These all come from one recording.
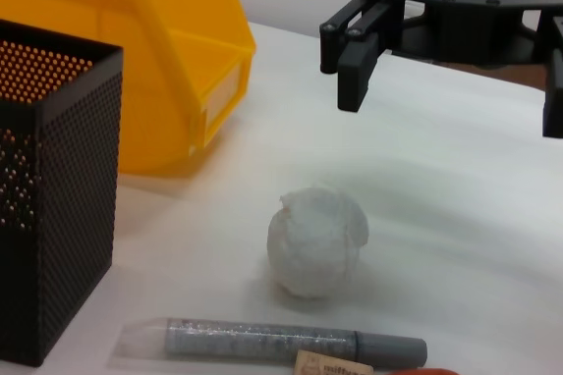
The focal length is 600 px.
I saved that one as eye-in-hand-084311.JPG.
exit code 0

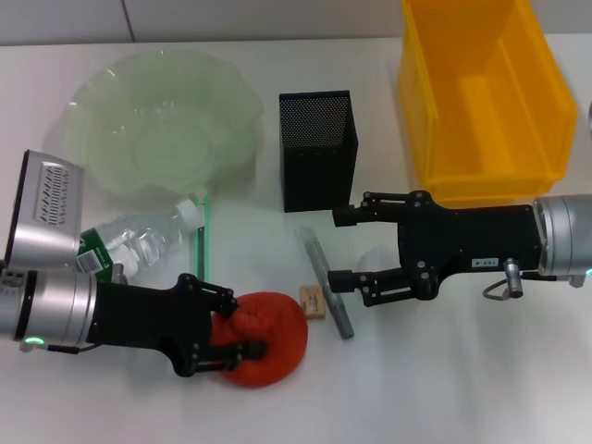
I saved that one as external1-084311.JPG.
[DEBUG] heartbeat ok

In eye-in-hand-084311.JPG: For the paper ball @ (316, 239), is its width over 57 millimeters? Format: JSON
{"answer": false}

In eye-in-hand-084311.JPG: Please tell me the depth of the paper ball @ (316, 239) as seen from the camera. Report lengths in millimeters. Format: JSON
{"answer_mm": 274}

